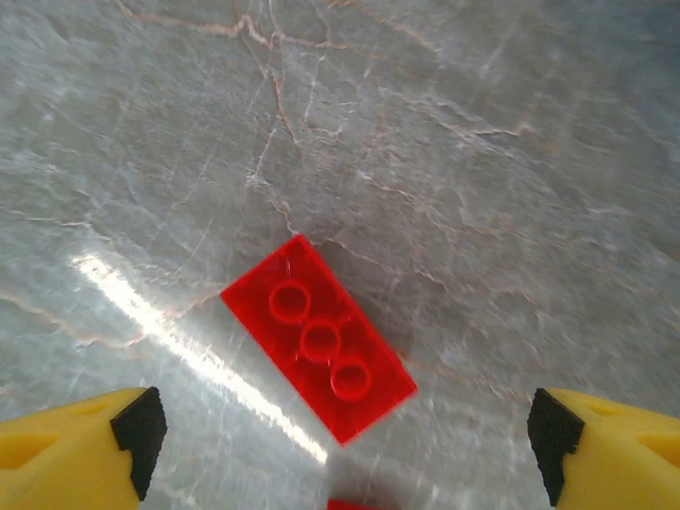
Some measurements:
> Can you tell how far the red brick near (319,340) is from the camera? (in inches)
around 5.3 inches
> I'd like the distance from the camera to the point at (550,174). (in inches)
around 6.0 inches
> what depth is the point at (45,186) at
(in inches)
around 5.7 inches
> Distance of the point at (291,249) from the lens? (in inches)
around 5.1 inches
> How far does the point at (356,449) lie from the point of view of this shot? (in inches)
around 6.2 inches
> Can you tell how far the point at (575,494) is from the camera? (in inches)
around 3.0 inches
